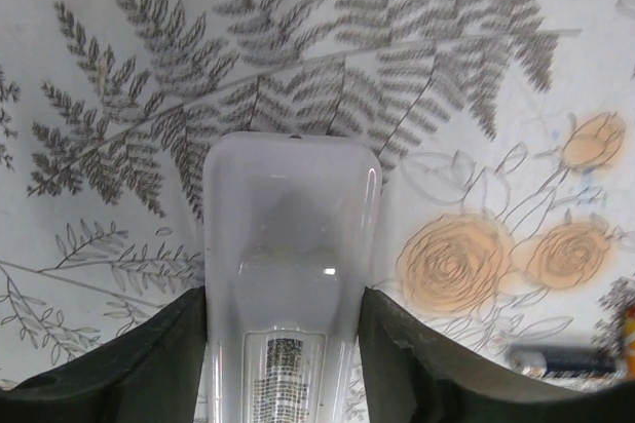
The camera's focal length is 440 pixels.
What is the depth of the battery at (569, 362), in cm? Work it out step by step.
True size ≈ 4.5 cm
Endpoints: (510, 361), (625, 363)
Size in the image = √((625 - 510)² + (363 - 361)²) = 115 px
Depth = focal length · true size / size in the image = 440 · 4.5 / 115 = 17.2 cm
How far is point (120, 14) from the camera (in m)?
0.11
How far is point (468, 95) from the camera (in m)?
0.13
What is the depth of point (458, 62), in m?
0.12
